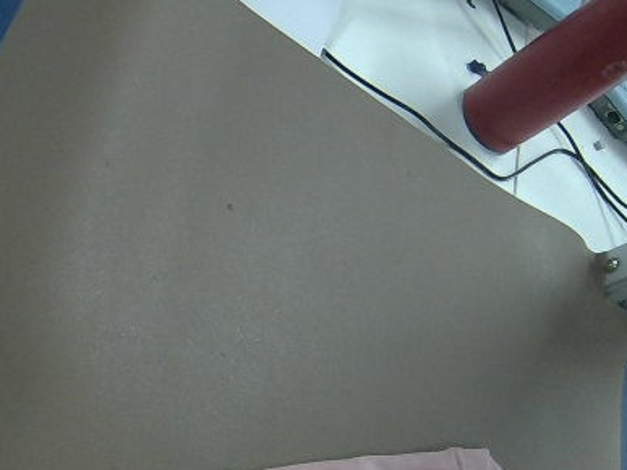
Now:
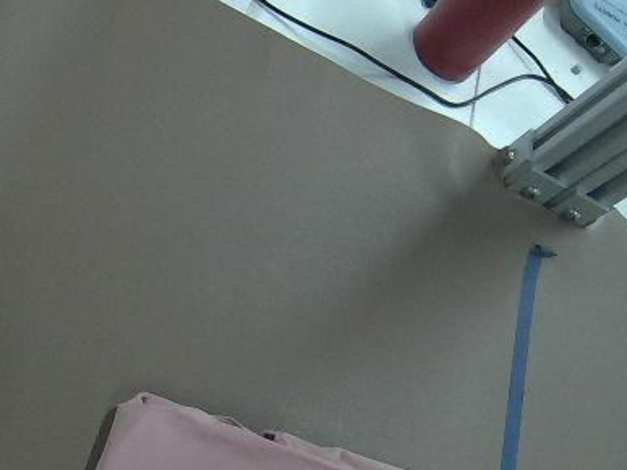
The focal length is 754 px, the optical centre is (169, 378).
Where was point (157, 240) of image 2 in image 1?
[306, 362]
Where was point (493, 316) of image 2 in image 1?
[601, 437]
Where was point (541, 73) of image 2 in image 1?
[571, 148]
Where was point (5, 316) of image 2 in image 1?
[162, 463]
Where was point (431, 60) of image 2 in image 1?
[481, 132]
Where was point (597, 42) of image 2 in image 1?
[617, 120]
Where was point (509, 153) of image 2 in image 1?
[611, 260]
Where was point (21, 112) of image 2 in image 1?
[162, 206]
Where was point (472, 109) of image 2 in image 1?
[514, 182]
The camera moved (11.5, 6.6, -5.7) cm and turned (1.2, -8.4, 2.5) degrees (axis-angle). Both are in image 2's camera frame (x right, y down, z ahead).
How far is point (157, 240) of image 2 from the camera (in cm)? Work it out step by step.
Match in image 1: (306, 362)
Lens distortion: small
Without the rotation = (306, 362) rotated by (-1.2, 8.4, -2.5) degrees = (424, 369)
Disparity in x = 424 - 157 = 267 px
Pixels from centre = 424 - 169 = 255 px
Depth = (focal length × move right - pixels from centre × move ahead) / disparity = (754 × 11.5 - 255 × (-5.7)) / 267 = (8671 - (-1453.5)) / 267 = 10124.5 / 267 = 37.9 cm
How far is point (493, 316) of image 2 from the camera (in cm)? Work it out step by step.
Match in image 1: (601, 437)
Lens distortion: small
Without the rotation = (601, 437) rotated by (-1.2, 8.4, -2.5) degrees = (766, 436)
Disparity in x = 766 - 493 = 273 px
Pixels from centre = 766 - 169 = 597 px
Depth = (focal length × move right - pixels from centre × move ahead) / disparity = (754 × 11.5 - 597 × (-5.7)) / 273 = (8671 - (-3402.9)) / 273 = 12073.9 / 273 = 44.2 cm
